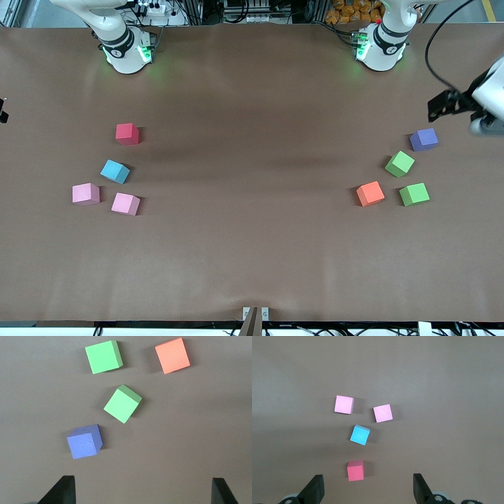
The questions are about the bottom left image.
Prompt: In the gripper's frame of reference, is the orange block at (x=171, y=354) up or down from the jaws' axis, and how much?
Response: Up: 13.3 cm.

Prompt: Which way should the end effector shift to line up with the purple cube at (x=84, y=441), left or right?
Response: Left.

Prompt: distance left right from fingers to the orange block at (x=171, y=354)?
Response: Right: 3.9 cm.

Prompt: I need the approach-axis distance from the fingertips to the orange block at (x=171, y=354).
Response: 35.6 cm.

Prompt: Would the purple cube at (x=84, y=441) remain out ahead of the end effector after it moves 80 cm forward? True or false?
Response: False.

